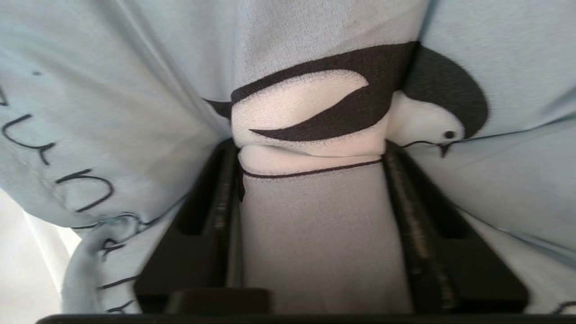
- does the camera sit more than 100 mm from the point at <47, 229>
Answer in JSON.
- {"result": true}
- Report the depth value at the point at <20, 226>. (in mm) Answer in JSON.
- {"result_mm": 184}
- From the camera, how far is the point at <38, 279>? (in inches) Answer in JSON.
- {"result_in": 7.1}
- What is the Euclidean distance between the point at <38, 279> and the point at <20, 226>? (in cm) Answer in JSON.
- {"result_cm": 3.6}
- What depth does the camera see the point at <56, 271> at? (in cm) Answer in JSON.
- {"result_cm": 18.0}
